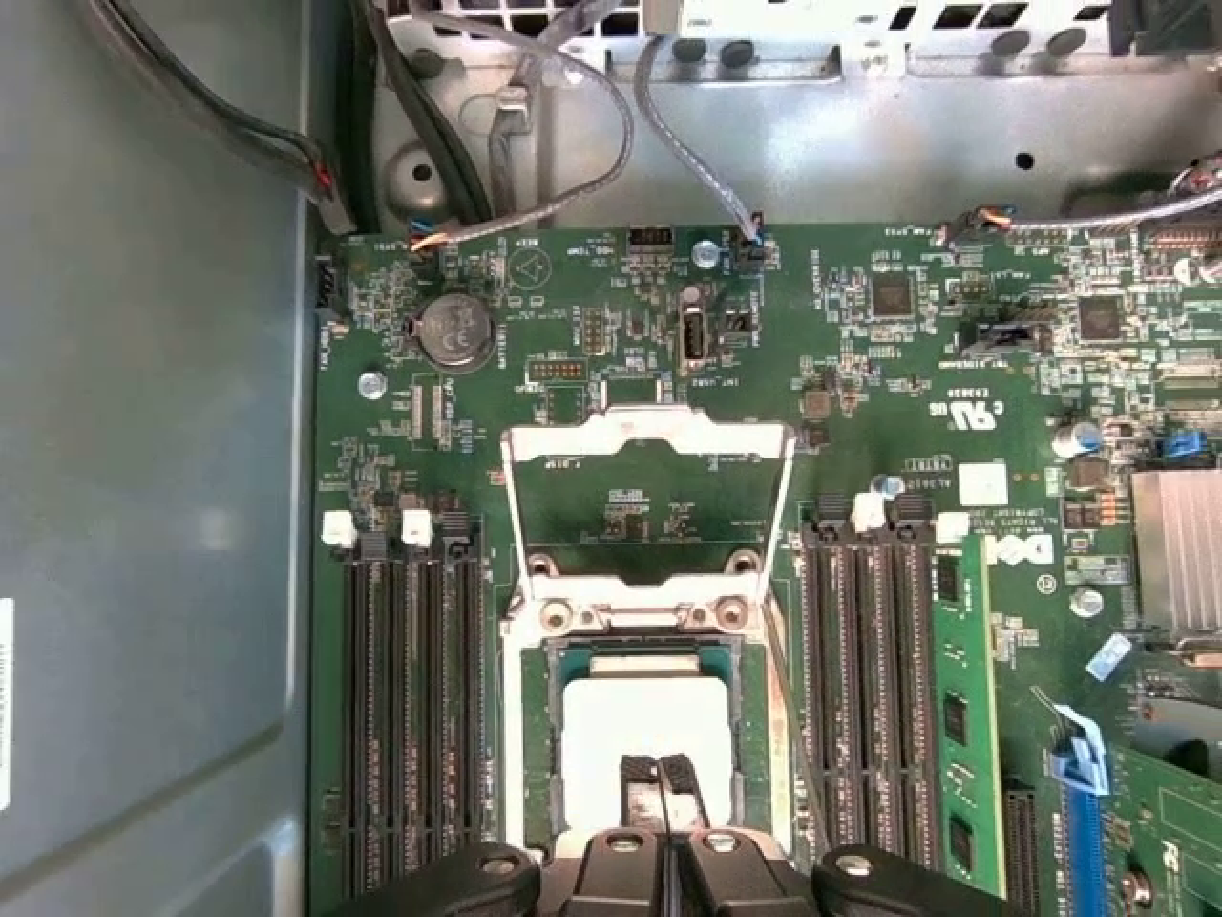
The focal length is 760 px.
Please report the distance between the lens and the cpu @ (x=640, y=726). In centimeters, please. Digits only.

19

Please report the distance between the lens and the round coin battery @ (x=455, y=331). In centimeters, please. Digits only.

21

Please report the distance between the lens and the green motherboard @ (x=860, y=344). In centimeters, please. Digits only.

21

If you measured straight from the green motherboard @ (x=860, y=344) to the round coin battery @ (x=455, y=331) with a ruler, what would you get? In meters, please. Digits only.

0.11

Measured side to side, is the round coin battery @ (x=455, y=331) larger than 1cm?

yes

